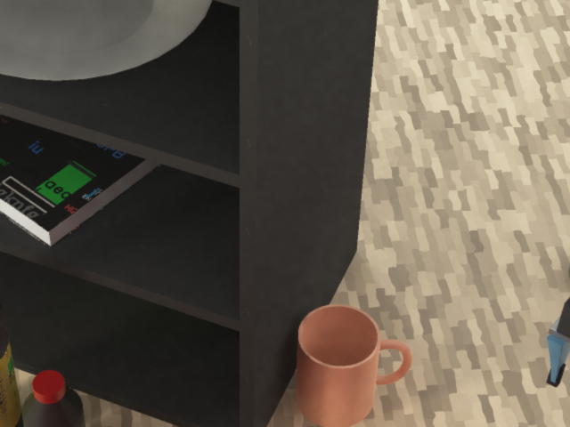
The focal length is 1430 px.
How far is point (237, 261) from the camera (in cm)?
136.9
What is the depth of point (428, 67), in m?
1.893
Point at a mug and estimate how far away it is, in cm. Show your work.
Location: (341, 346)
Endpoints: (299, 326), (373, 397)
Apparent size = √((373 - 299)² + (397 - 326)²) = 103 px
Physical size ≈ 11.1 cm
Depth = focal length × physical size / apparent size = 1430 × 11.1 / 103 = 154.1 cm
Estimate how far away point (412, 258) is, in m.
1.654
